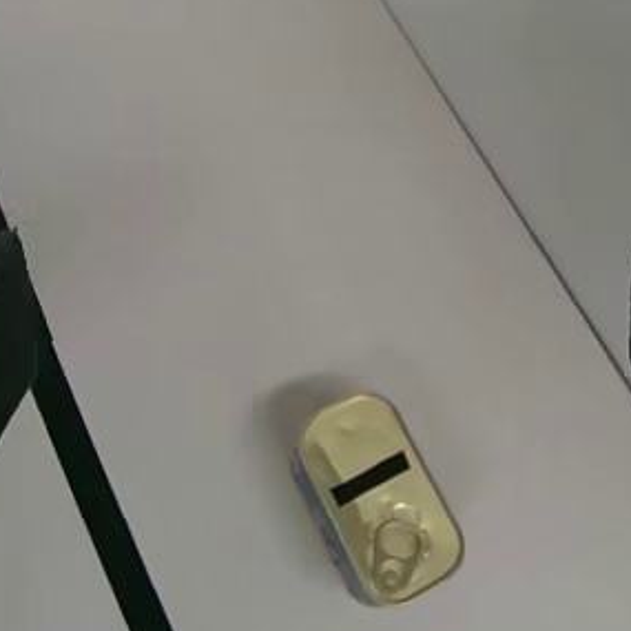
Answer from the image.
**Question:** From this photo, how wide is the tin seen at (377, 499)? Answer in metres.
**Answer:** 0.061

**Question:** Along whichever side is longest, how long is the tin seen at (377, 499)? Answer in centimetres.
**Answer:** 10.1

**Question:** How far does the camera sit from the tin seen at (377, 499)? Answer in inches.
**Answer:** 17.1

